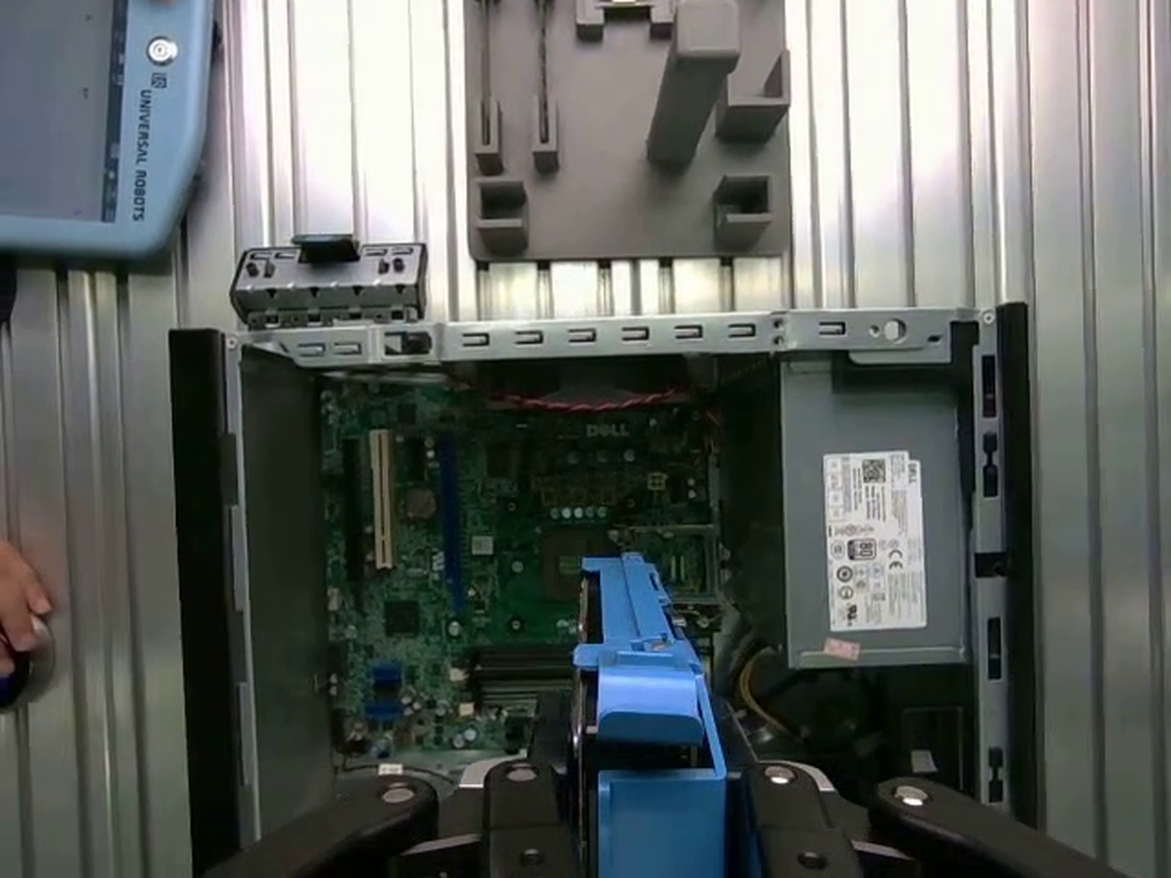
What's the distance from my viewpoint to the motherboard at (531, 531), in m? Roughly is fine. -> ~0.45 m
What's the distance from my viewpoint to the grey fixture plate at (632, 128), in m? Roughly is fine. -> ~0.46 m
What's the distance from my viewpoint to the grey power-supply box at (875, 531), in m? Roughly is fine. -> ~0.31 m
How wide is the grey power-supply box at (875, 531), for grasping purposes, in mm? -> ~79 mm
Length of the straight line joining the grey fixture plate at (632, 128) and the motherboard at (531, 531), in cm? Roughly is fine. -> ~27 cm
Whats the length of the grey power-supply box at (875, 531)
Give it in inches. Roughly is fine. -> ~5 in
